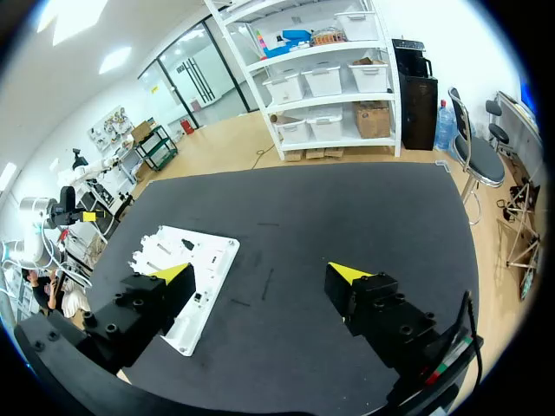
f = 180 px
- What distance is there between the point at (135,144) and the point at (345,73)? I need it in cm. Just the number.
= 346.9
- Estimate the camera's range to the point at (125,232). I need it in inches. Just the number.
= 23.3
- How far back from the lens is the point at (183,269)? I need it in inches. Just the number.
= 3.6
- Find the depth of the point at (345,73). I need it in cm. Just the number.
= 106.4
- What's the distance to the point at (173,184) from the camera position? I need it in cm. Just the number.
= 67.6
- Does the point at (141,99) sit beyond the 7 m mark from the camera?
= No
